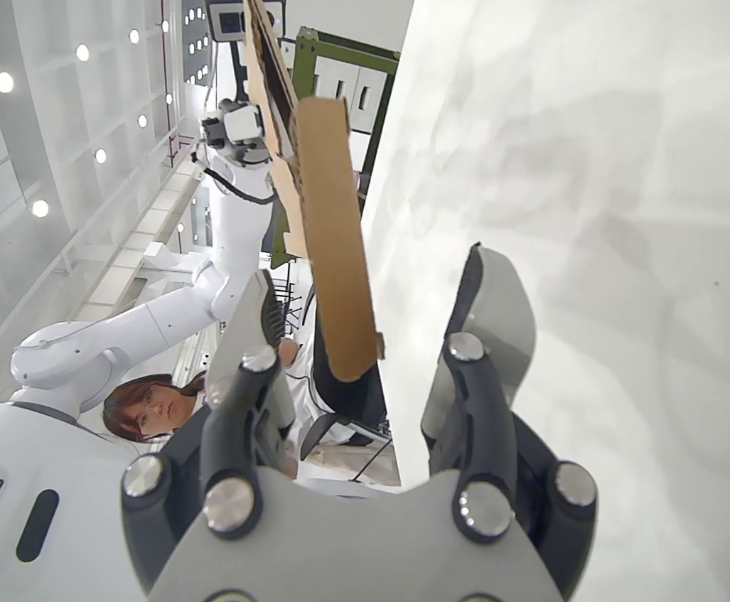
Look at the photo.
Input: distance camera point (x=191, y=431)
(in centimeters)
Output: 8.1cm.
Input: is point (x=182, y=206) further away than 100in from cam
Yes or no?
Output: Yes.
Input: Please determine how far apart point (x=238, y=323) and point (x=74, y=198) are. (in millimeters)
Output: 6046mm.
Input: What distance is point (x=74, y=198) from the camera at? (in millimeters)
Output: 4437mm.
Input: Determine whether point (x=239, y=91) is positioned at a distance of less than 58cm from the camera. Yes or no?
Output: Yes.
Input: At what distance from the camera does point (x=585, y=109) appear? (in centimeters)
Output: 17.3cm.
